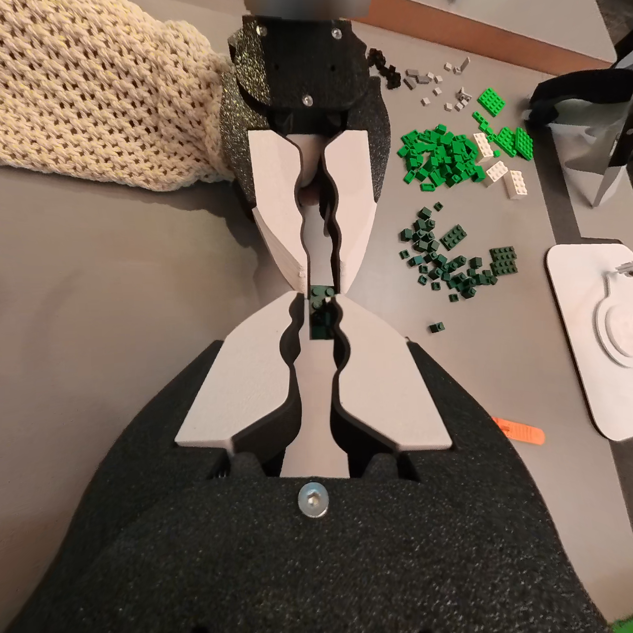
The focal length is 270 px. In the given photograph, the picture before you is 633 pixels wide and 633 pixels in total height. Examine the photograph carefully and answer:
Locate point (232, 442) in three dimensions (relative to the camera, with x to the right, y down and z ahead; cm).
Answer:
(-2.0, 3.0, 6.3)

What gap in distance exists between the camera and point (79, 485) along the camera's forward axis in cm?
16.9

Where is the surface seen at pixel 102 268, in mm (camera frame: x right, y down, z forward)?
(-159, -36, 198)

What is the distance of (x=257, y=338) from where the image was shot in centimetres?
9.5

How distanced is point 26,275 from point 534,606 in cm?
28.4

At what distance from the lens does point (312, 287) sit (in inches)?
6.08

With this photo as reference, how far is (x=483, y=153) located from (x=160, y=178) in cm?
34.9

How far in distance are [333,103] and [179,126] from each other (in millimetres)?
121

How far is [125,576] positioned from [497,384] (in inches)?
12.23

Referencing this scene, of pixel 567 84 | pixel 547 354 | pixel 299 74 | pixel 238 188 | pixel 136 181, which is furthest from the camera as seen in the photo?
pixel 567 84

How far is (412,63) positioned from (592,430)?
18.66 inches

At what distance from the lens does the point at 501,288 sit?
29.3 cm

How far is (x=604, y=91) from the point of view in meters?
0.306

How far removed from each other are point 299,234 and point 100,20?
0.190 metres

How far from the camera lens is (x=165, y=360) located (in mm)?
196

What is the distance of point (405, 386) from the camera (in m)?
0.078

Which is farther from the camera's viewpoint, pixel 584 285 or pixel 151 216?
pixel 584 285

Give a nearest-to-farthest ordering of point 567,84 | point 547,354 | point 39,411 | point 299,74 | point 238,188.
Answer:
1. point 299,74
2. point 39,411
3. point 238,188
4. point 547,354
5. point 567,84

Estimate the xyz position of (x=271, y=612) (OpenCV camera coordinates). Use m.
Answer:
(-0.006, 0.042, 0.038)

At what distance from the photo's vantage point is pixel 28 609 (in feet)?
0.132

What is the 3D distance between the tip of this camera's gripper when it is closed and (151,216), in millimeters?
167

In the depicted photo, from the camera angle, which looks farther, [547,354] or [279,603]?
[547,354]

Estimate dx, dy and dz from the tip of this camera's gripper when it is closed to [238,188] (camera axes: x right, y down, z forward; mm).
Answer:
(-70, -105, 94)

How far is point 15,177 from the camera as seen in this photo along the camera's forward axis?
195mm

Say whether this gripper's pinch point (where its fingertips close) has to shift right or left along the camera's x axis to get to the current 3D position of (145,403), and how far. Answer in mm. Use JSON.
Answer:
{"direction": "left", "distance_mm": 121}

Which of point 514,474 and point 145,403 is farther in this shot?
point 145,403

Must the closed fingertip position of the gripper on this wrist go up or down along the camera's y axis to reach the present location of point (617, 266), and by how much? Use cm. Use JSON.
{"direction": "up", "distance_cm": 5.1}
